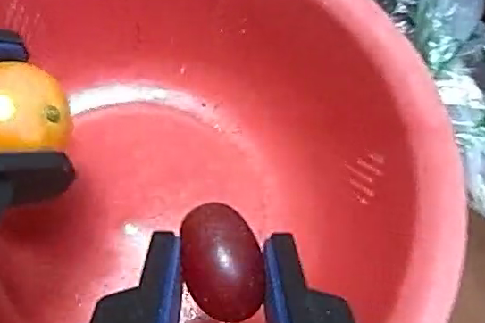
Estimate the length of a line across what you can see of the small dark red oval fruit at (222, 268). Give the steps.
Actual size: about 2.8 cm
Edge pixels: (220, 203), (224, 322)
Size in pixels = sqrt((224 - 220)^2 + (322 - 203)^2) = 119 px
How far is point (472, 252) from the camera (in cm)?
18.6
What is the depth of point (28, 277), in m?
0.18
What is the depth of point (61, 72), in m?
0.21
